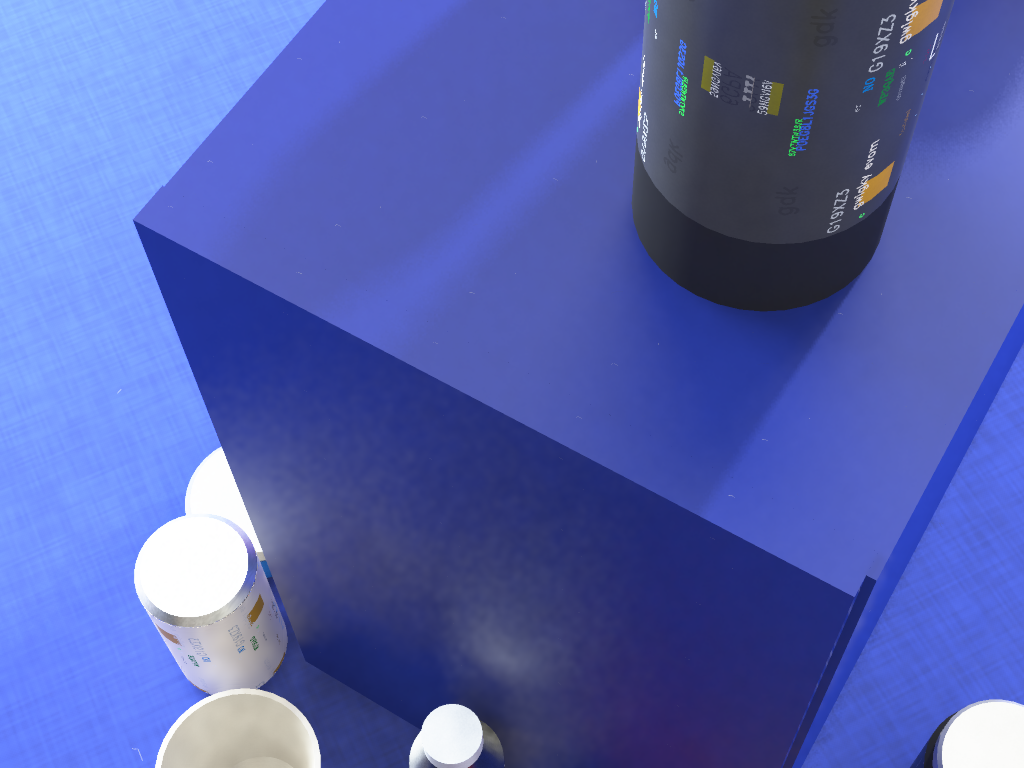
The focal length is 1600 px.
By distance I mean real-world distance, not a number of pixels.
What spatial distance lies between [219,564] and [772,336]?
419mm

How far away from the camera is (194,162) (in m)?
0.577

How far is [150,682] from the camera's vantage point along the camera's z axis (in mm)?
954

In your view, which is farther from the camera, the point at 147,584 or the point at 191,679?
the point at 191,679

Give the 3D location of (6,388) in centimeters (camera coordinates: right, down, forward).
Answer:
(-33.3, 0.3, 105.6)

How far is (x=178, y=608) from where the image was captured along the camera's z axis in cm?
84.6

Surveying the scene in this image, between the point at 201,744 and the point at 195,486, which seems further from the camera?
the point at 195,486

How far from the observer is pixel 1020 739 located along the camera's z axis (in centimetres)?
80.6

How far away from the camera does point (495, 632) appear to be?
712 mm

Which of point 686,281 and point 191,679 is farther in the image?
point 191,679

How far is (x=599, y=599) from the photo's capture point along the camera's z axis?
0.609m

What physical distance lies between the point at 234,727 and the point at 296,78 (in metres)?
0.435

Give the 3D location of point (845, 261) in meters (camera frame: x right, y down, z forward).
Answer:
(0.110, -0.040, 0.528)

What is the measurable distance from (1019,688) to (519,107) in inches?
21.21

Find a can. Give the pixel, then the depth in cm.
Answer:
[211, 603], 84.7 cm

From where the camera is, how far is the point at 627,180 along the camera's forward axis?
22.40 inches

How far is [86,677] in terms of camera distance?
3.138 ft

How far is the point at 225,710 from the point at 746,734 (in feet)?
1.150
